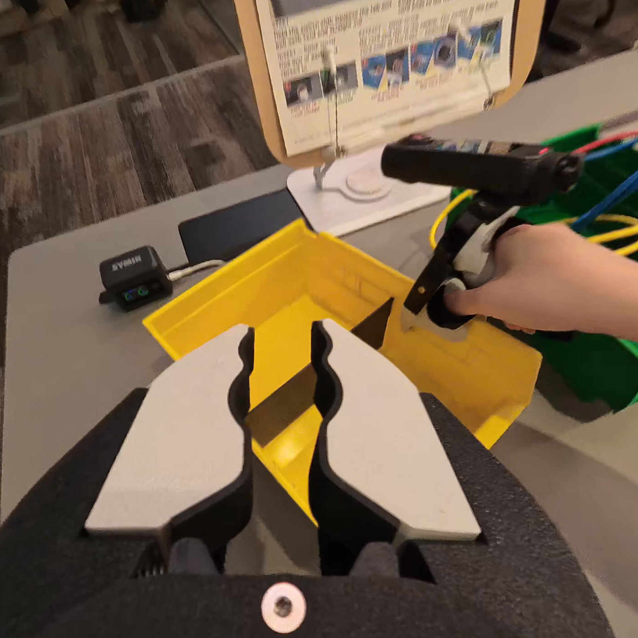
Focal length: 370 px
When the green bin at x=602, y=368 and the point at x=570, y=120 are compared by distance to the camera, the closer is the green bin at x=602, y=368.
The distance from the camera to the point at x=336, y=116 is 43cm.
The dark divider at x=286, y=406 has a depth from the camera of 34cm.
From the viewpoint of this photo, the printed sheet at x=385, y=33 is 41cm away.
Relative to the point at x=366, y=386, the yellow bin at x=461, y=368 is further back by 25cm.
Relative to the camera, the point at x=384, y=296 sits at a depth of 39cm.
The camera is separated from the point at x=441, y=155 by 28cm.
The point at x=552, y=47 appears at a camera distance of 232cm.
